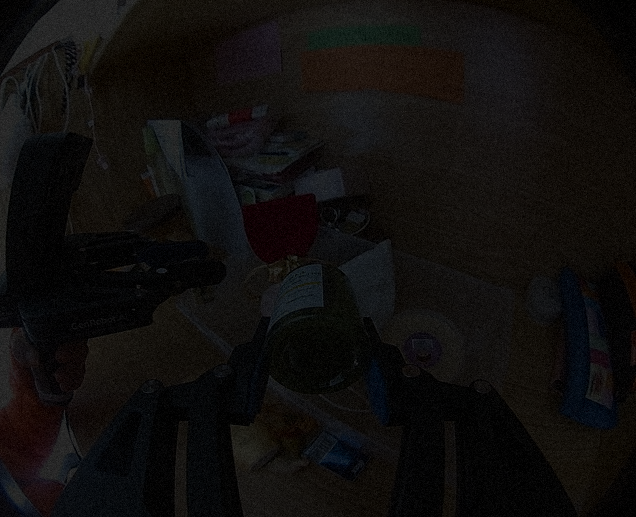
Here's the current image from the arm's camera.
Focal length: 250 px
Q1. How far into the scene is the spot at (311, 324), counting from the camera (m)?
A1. 0.085

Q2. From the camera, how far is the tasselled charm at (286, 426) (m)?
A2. 0.158

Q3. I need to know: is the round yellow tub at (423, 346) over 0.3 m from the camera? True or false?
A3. False

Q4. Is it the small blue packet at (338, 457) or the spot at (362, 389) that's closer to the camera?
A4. small blue packet at (338, 457)

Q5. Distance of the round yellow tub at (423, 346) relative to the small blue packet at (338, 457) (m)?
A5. 0.108

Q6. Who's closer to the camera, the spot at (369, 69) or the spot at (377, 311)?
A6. spot at (377, 311)

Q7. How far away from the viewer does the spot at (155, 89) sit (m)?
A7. 0.289

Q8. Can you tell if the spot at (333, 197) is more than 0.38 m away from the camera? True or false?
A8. False

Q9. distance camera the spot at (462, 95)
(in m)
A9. 0.179

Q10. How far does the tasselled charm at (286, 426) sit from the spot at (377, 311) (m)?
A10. 0.113

